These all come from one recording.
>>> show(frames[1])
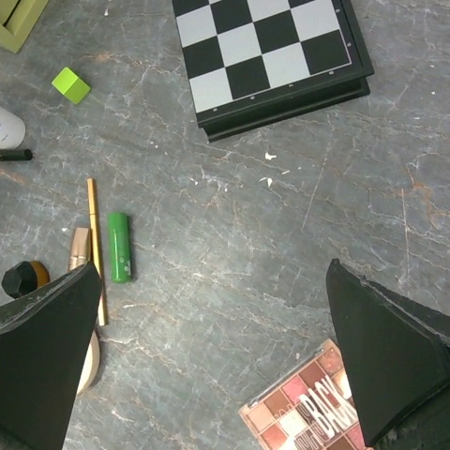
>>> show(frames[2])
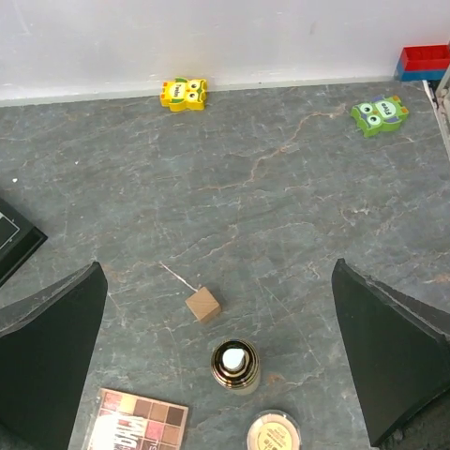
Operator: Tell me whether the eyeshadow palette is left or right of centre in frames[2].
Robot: left
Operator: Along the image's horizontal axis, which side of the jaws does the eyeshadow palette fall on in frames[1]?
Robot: right
